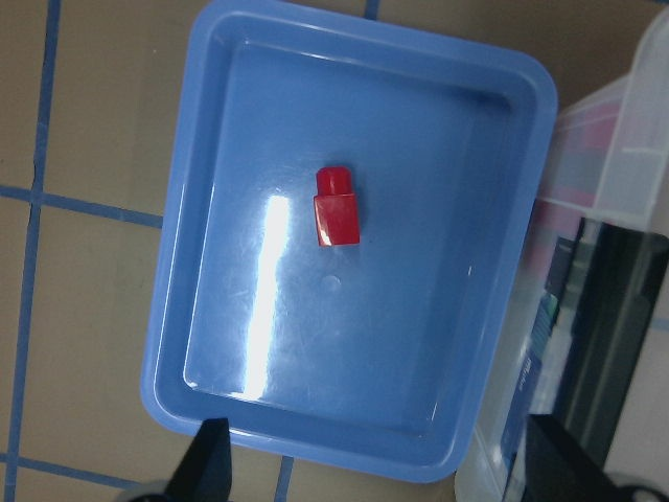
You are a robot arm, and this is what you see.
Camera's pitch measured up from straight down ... 10°
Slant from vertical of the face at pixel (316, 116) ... 89°
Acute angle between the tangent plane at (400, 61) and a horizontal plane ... 69°
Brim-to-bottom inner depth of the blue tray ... 3.0 centimeters
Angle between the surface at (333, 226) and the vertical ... 81°
